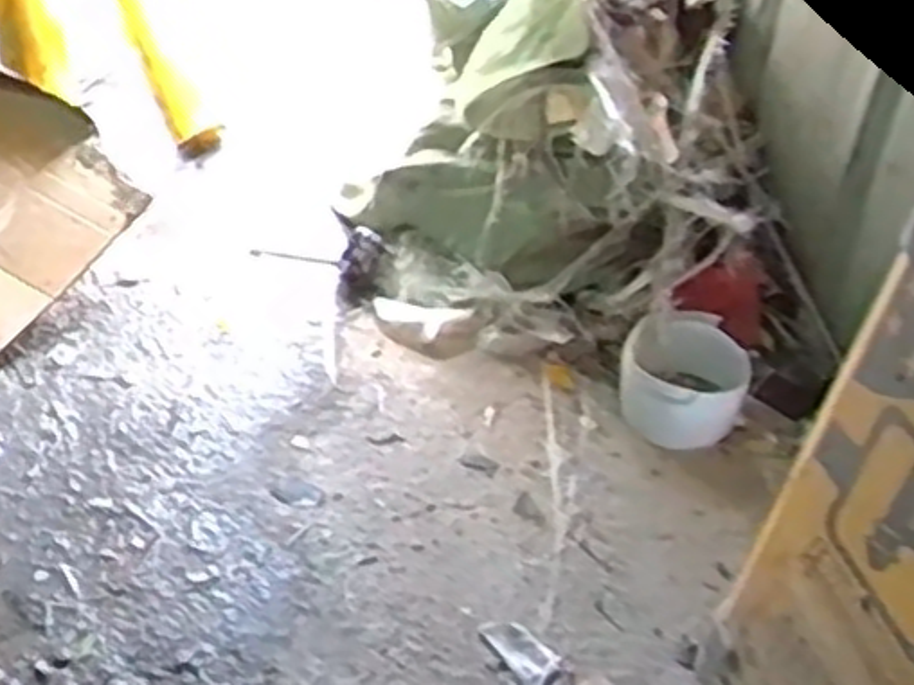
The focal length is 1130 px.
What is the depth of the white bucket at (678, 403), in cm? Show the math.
Opposite edges: (683, 311), (683, 450)
Real size ≈ 17.8 cm
Apparent size = 450 - 311 = 139 px
Depth = focal length * real size / apparent size = 1130 * 17.8 / 139 = 144.7 cm
